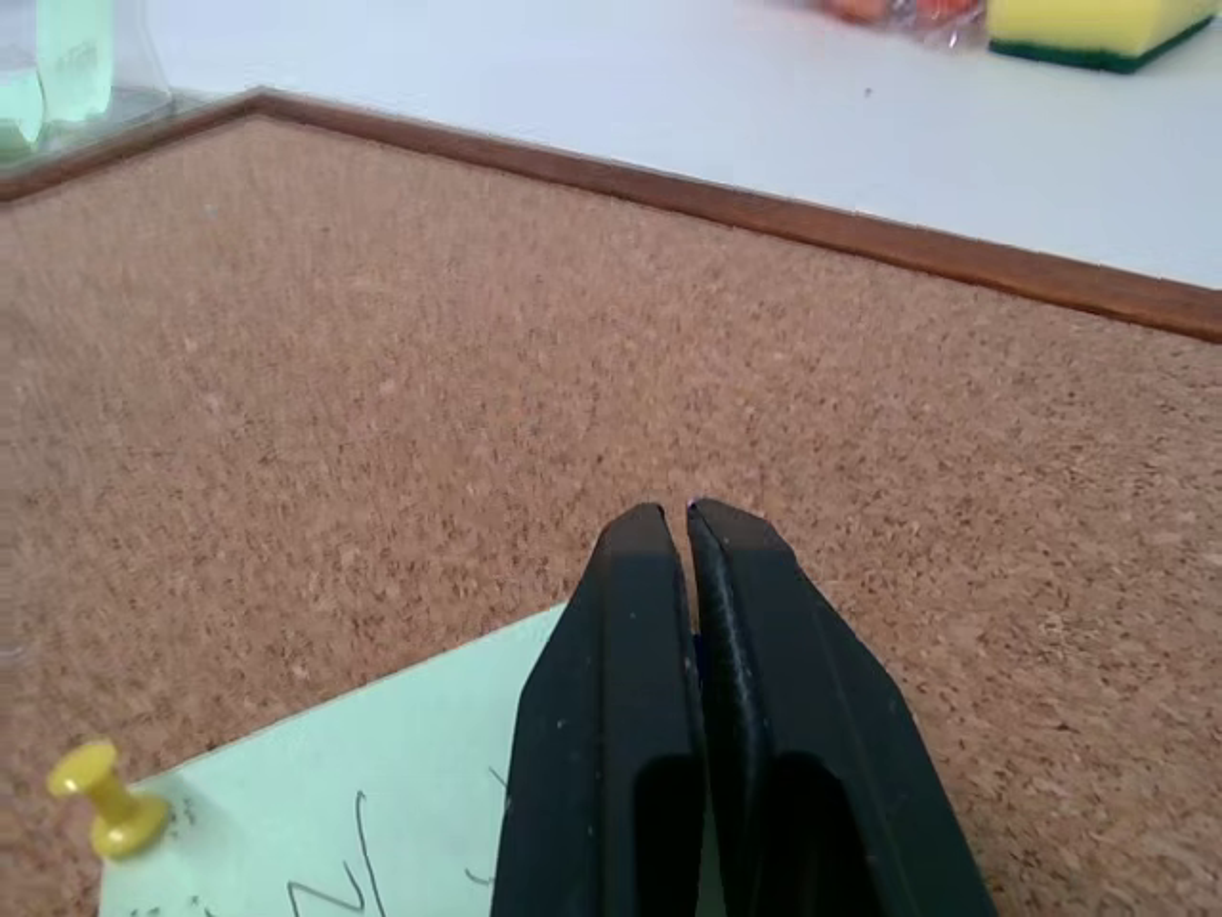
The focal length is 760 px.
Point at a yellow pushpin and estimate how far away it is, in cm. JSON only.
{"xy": [128, 820], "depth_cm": 8.6}
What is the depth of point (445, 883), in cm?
8.2
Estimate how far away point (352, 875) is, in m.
0.08
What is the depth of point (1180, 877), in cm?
7.9
